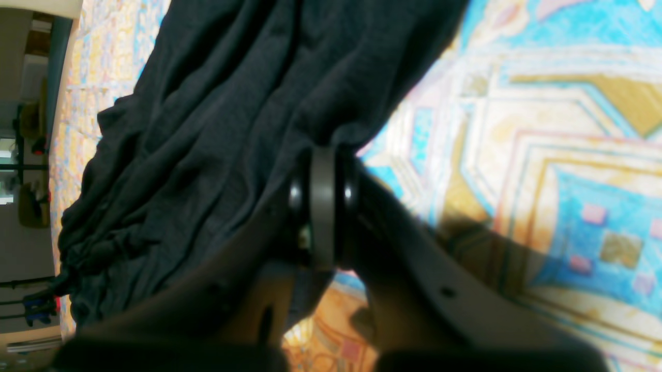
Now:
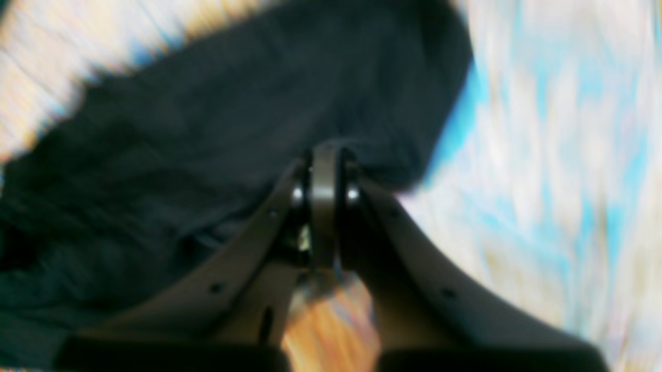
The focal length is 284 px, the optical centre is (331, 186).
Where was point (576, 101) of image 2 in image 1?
out of view
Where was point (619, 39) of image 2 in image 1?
out of view
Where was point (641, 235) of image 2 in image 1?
out of view
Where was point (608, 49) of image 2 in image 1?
out of view
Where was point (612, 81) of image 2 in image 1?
out of view
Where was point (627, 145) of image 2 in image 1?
out of view
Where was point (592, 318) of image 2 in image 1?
out of view
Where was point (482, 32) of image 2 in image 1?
out of view
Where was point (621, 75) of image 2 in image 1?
out of view
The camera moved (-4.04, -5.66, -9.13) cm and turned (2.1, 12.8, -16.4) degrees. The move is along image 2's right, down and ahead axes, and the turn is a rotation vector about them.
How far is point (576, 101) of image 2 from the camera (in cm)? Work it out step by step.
In image 1: out of view, so can't triangulate
Estimated depth ~ 14.6 cm
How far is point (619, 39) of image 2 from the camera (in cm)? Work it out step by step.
In image 1: out of view, so can't triangulate
Estimated depth ~ 13.8 cm
